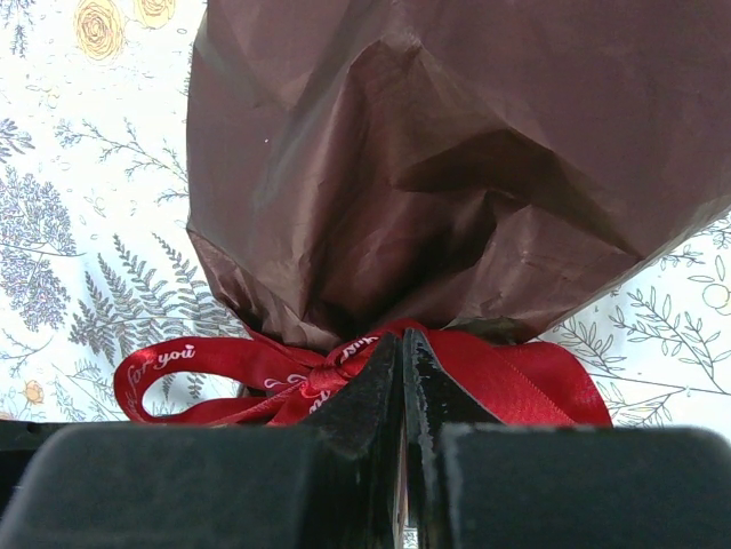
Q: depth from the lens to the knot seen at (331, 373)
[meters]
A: Roughly 0.184 meters.
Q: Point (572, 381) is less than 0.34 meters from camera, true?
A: yes
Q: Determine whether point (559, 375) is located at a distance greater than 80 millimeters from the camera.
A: yes
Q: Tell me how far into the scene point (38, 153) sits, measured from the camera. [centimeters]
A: Its depth is about 30.8 centimeters.
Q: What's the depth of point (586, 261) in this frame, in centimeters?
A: Depth: 13.6 centimeters.
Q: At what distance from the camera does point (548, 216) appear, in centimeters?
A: I'd say 13.8 centimeters.
